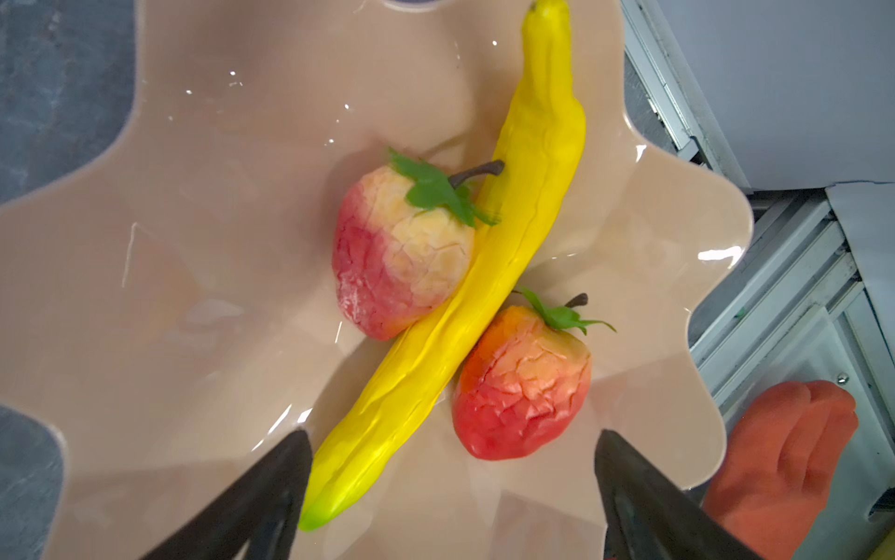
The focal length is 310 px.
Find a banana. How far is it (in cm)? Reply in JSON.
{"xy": [484, 271], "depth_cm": 12.8}
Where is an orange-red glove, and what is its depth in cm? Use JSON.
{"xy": [784, 460], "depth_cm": 22.3}
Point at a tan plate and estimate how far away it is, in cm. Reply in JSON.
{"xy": [194, 194], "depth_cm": 10.1}
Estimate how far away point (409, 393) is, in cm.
13.3
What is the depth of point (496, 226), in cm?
11.7
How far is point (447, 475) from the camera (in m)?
0.165
